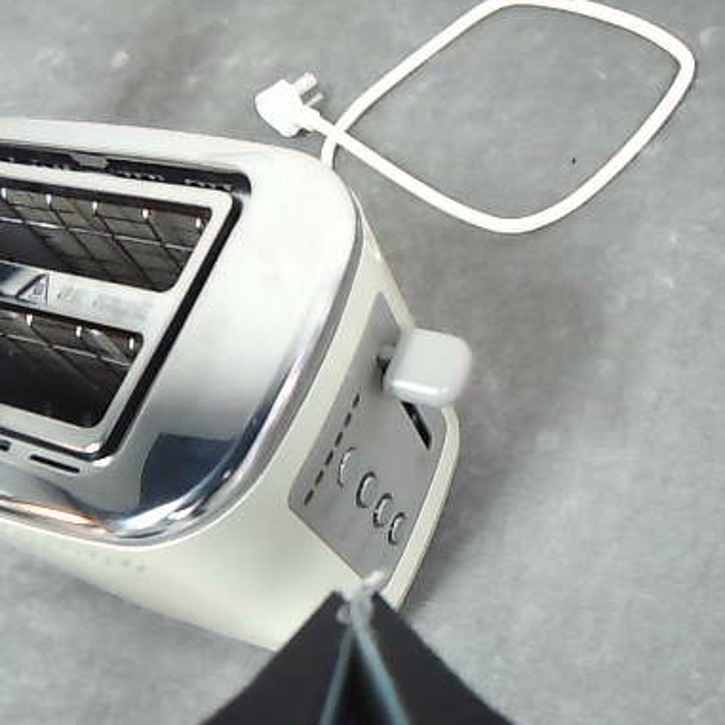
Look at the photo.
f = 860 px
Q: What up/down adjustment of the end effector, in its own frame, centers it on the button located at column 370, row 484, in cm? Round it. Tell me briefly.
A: You'd move 6 centimetres down.
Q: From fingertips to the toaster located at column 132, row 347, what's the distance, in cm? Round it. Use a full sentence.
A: The toaster located at column 132, row 347 lies roughly 20 centimetres from the fingertips.
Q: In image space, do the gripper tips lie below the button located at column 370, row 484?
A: Yes.
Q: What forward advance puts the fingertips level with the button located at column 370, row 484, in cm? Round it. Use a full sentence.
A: Only counting the approach direction, the button located at column 370, row 484 is forward of the fingertip plane by 19 centimetres.
